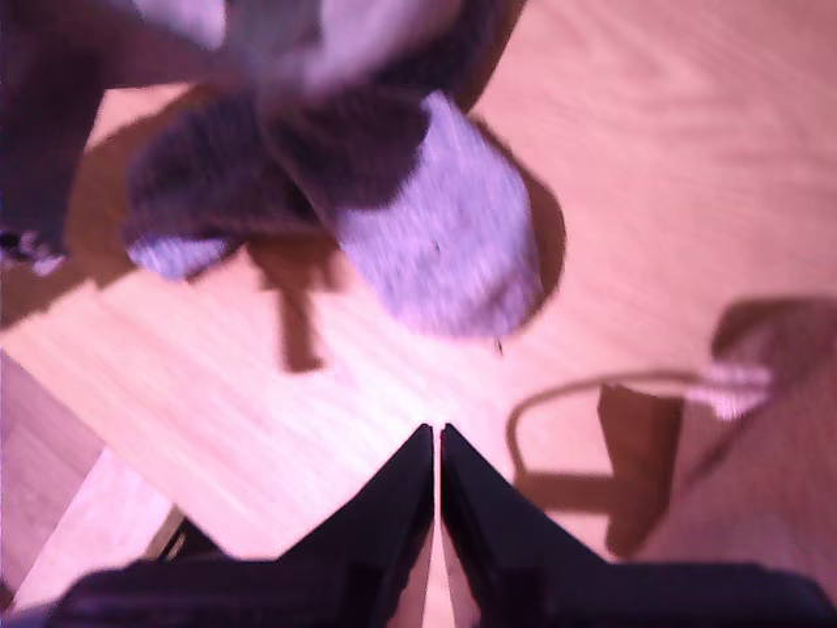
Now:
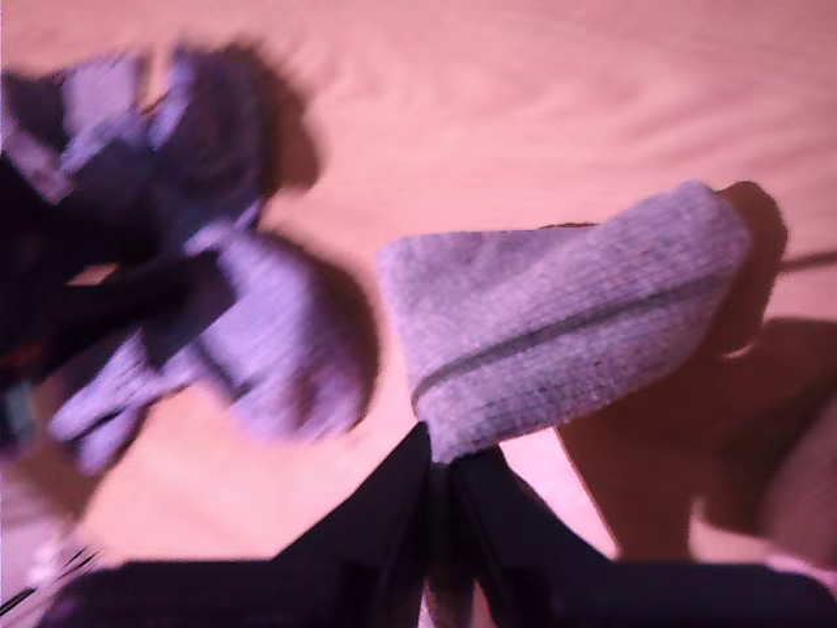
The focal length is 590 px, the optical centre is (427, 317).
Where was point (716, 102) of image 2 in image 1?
[723, 102]
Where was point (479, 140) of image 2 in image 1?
[522, 70]
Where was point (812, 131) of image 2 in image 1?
[785, 146]
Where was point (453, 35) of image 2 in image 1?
out of view
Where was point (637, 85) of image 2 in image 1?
[667, 68]
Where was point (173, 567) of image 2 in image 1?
on the gripper
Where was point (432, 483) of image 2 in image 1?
on the gripper
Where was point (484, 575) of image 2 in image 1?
on the gripper
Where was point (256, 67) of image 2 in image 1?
out of view
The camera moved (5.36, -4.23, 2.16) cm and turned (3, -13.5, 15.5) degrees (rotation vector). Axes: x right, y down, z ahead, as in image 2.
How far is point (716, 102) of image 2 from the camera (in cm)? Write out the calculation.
Match in image 1: (723, 102)
Lens distortion: small
With the camera's turn undone = (723, 102) rotated by (-3, 13.5, -15.5) degrees = (834, 7)
Parallax in x = 834 − 716 = 118 px
Pixels from centre = 834 − 427 = 407 px
Depth = (focal length × move right − pixels from centre × move ahead) / parallax = (590 × 5.36 − 407 × 2.16) / 118 = (3162.4 − 879.12) / 118 = 2283.28 / 118 = 19.3 cm
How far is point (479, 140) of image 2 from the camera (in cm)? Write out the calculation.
Match in image 1: (522, 70)
Lens distortion: small
With the camera's turn undone = (522, 70) rotated by (-3, 13.5, -15.5) degrees = (597, 57)
Parallax in x = 597 − 479 = 118 px
Pixels from centre = 597 − 427 = 170 px
Depth = (focal length × move right − pixels from centre × move ahead) / parallax = (590 × 5.36 − 170 × 2.16) / 118 = (3162.4 − 367.2) / 118 = 2795.2 / 118 = 23.7 cm
